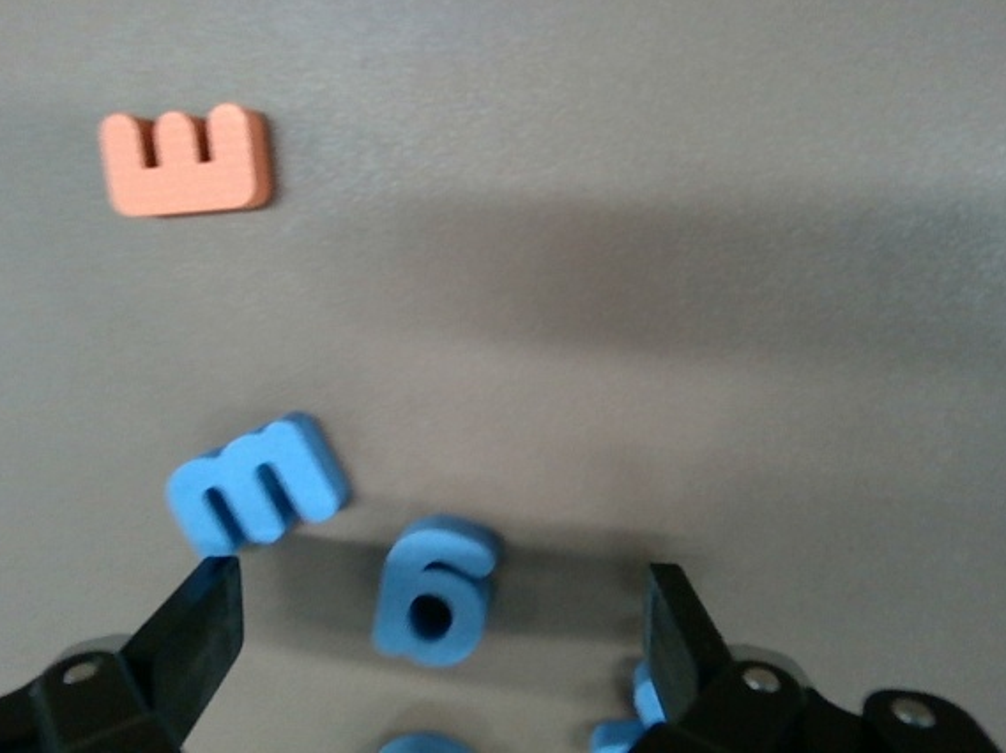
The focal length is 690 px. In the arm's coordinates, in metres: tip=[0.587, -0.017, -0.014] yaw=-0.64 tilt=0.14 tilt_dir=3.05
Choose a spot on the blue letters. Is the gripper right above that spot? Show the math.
Blue letters: pixel (434, 587)
Going straight down, the gripper lands at: (443, 595)
Error right in the picture: about 0.001 m
Error up in the picture: about 0.011 m
Picture right, in the arm's axes = (cos(yaw), sin(yaw)) = (cos(-0.64), sin(-0.64)) = (0.802, -0.597)
Picture up, in the arm's axes = (-sin(yaw), cos(yaw)) = (0.597, 0.802)
Move = error right * picture right + error up * picture up = 0.001 * (0.802, -0.597) + 0.011 * (0.597, 0.802) = (0.007, 0.008) m
New position = tip + move = (0.587, -0.017) + (0.007, 0.008) = (0.594, -0.009) m
Distance to move = sqrt(0.007^2 + 0.008^2) = 0.011 m
Lined up (within 0.02 m)? 0.011 < 0.02, so yes
